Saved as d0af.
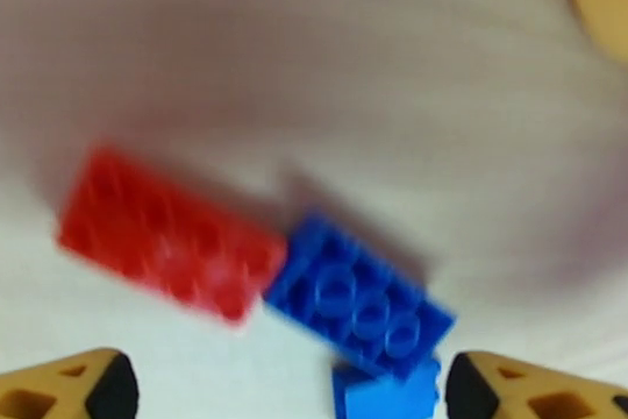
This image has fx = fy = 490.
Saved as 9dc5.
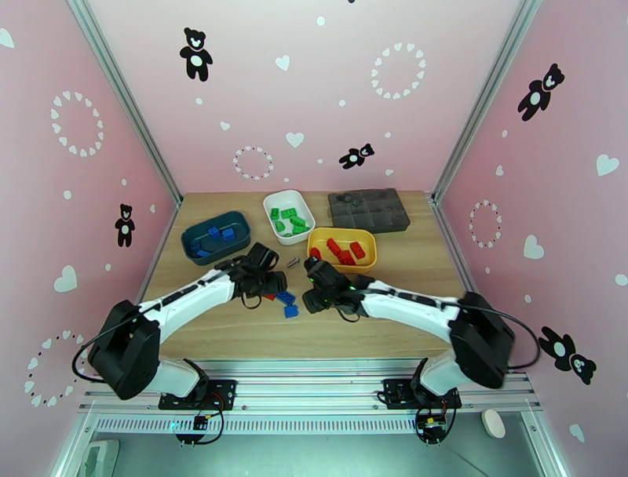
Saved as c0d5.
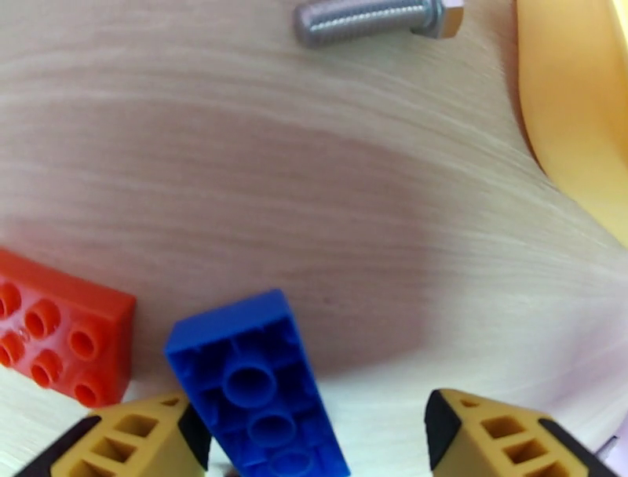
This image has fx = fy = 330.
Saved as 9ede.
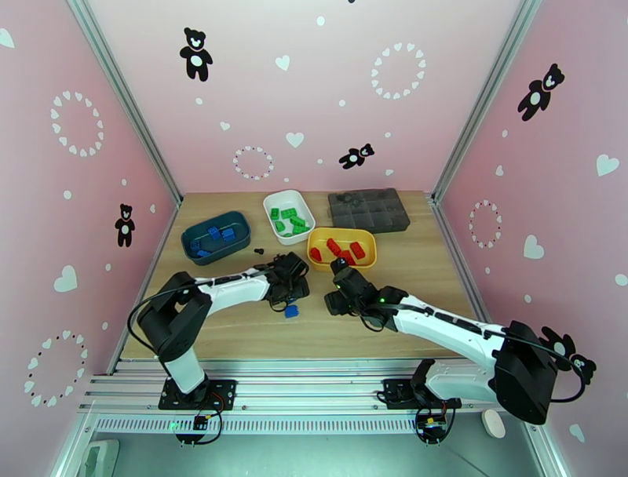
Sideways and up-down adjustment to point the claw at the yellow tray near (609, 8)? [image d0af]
0.126 metres to the right and 0.058 metres up.
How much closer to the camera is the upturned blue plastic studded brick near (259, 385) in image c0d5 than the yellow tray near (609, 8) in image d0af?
0.082 metres.
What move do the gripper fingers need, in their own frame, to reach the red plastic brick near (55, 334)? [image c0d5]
0.074 metres to the left, 0.033 metres up and 0.011 metres back.
